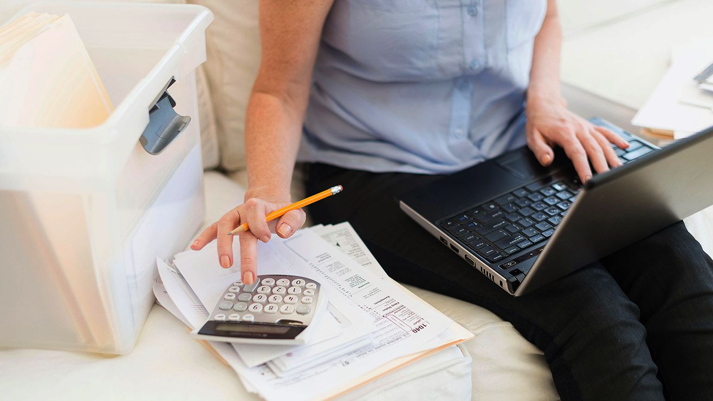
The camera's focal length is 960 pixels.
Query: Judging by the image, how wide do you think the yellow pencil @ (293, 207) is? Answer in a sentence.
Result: The real width of the yellow pencil @ (293, 207) is roughly 0.6 cm.
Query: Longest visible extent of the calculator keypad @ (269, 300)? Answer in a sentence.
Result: Measured end to end, the calculator keypad @ (269, 300) is approximately 8.9 cm.
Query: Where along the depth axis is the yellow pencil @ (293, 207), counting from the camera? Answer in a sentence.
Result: From the look of it, the yellow pencil @ (293, 207) is 88.4 cm from the camera.
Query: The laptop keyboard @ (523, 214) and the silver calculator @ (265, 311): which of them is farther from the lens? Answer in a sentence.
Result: Of the pair the laptop keyboard @ (523, 214) and the silver calculator @ (265, 311), the one farther out is the laptop keyboard.
